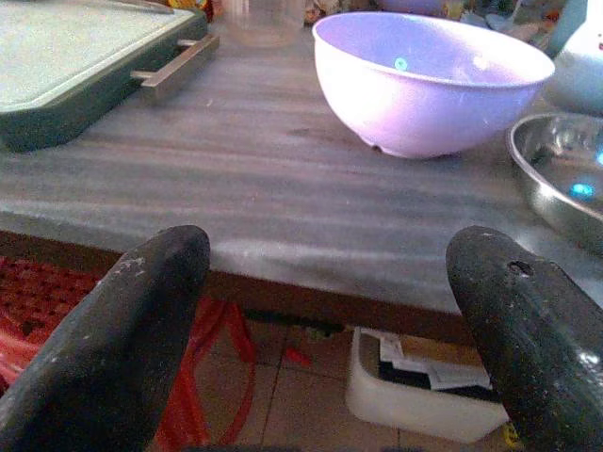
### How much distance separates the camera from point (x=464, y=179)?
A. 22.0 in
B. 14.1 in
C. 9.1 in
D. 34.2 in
C. 9.1 in

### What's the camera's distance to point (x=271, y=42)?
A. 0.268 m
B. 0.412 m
B. 0.412 m

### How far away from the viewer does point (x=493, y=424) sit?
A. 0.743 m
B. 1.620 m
A. 0.743 m

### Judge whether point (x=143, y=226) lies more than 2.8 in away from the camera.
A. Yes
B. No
A. Yes

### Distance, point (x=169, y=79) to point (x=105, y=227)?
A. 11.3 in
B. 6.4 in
B. 6.4 in

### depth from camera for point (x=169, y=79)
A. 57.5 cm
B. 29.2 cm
B. 29.2 cm

